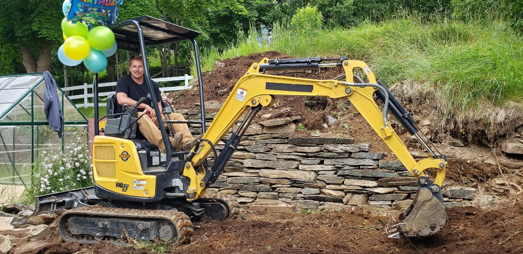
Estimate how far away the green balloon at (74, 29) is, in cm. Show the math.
Edge pixels: (61, 25), (88, 31)
True size ≈ 33.3 cm
Size in the image = √((88 - 61)² + (31 - 25)²) = 28 px
Focal length ≈ 440 px
Distance = focal length · true size / size in the image = 440 · 33.3 / 28 = 523.3 cm
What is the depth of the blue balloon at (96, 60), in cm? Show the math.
Edge pixels: (86, 57), (105, 69)
True size ≈ 27.5 cm
Size in the image = √((105 - 86)² + (69 - 57)²) = 22 px
Distance = focal length · true size / size in the image = 440 · 27.5 / 22 = 550.0 cm
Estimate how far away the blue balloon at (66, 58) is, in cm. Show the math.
Edge pixels: (58, 49), (78, 64)
True size ≈ 30.5 cm
Size in the image = √((78 - 58)² + (64 - 49)²) = 25 px
Distance = focal length · true size / size in the image = 440 · 30.5 / 25 = 536.8 cm
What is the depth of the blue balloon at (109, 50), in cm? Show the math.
Edge pixels: (103, 53), (116, 43)
True size ≈ 21.5 cm
Size in the image = √((116 - 103)² + (53 - 43)²) = 16 px
Distance = focal length · true size / size in the image = 440 · 21.5 / 16 = 591.2 cm
